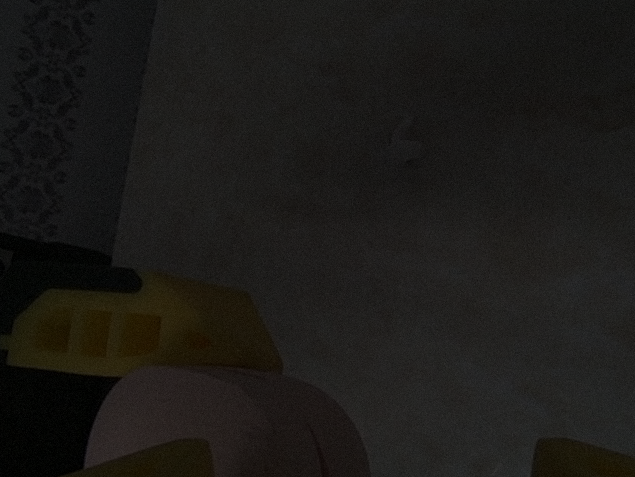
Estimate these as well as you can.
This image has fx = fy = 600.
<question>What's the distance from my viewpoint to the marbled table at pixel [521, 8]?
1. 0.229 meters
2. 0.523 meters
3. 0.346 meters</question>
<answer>3</answer>
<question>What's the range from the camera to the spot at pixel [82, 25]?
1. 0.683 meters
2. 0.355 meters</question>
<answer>1</answer>
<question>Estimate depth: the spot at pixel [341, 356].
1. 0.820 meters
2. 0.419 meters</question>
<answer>2</answer>
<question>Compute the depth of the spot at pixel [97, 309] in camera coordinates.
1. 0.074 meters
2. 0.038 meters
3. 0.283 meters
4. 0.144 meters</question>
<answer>4</answer>
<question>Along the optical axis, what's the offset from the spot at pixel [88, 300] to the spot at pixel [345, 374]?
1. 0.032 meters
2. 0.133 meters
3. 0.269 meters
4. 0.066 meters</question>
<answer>3</answer>
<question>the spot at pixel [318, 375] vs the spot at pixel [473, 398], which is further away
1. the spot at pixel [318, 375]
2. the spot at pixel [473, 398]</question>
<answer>1</answer>
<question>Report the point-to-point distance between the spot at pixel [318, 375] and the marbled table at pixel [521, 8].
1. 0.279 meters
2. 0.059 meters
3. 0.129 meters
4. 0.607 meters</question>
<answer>1</answer>
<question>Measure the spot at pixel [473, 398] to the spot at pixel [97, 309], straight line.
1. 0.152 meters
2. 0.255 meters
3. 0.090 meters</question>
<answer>2</answer>
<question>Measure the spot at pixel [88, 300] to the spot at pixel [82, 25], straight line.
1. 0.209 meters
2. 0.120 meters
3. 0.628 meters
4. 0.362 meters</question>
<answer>3</answer>
